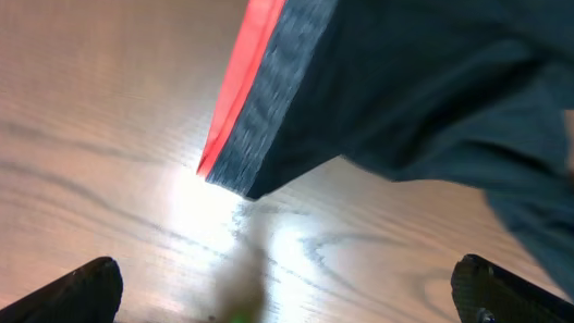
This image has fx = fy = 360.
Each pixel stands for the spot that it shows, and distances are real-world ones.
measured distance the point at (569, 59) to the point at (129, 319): 49 centimeters
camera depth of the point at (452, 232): 34 centimeters
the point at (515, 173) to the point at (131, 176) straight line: 34 centimeters
